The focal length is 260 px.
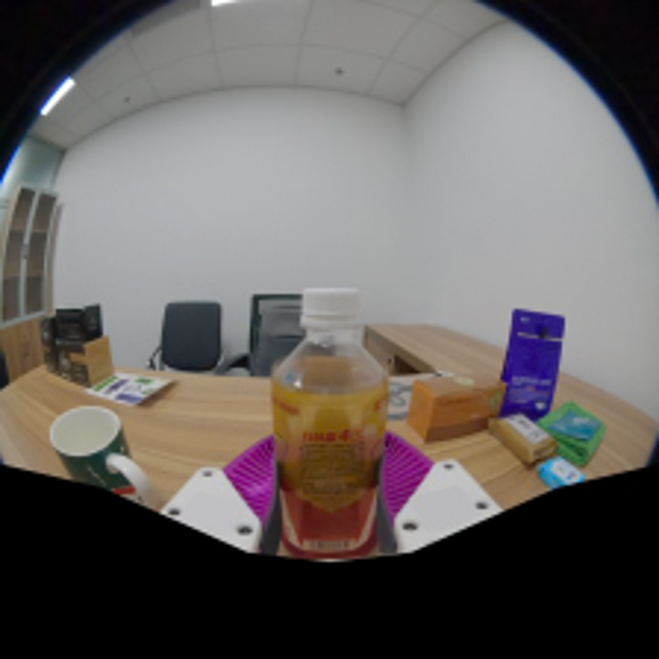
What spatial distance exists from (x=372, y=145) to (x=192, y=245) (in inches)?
54.59

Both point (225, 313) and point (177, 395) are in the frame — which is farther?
point (225, 313)

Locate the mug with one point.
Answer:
(95, 448)

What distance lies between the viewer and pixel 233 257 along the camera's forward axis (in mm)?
1445

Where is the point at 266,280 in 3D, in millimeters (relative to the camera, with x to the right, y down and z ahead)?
(-394, -286, 1510)

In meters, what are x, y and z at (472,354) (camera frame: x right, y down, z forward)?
(0.498, 0.093, 0.809)

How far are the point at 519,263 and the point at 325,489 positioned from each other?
1088mm

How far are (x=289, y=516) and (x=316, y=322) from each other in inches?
4.07

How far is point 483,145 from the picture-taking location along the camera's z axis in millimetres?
817

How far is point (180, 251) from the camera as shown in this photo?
4.480 feet

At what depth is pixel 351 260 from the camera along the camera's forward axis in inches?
62.44

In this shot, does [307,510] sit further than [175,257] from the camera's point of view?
No

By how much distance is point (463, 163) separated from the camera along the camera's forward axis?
100.3cm

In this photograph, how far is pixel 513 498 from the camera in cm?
17.7

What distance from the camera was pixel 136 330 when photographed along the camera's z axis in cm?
138.0

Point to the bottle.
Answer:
[328, 413]

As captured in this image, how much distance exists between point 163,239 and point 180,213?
205 mm

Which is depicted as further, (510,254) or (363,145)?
(363,145)

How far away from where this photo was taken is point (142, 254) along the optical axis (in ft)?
4.28
